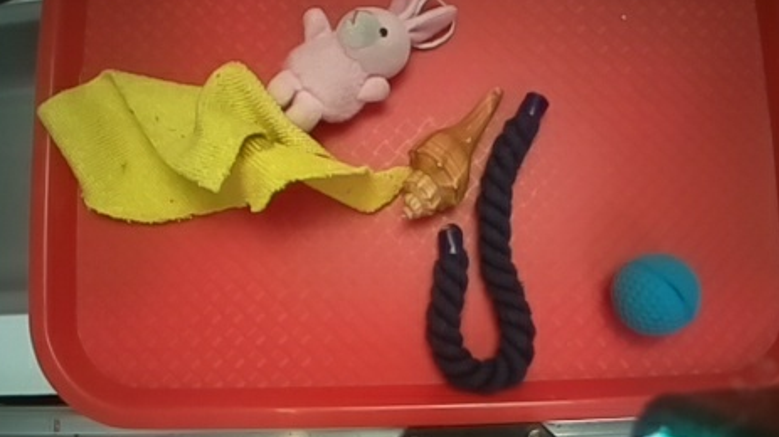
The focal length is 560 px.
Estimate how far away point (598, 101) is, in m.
0.300
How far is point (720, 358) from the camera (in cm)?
29.3
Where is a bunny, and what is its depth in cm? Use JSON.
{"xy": [350, 51], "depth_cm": 27.6}
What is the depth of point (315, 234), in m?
0.295
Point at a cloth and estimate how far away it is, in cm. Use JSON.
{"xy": [175, 148], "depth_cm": 28.0}
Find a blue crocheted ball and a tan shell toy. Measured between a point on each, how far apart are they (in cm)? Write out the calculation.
Blue crocheted ball: pixel (655, 293), depth ~ 26.8 cm
Tan shell toy: pixel (451, 152), depth ~ 28.1 cm
Difference across the image ~ 12.2 cm
Depth difference = 28.1 - 26.8 = 1.3 cm
Straight-line distance = sqrt(difference across the image**2 + depth difference**2) = sqrt(12.2**2 + 1.3**2) = 12.3 cm
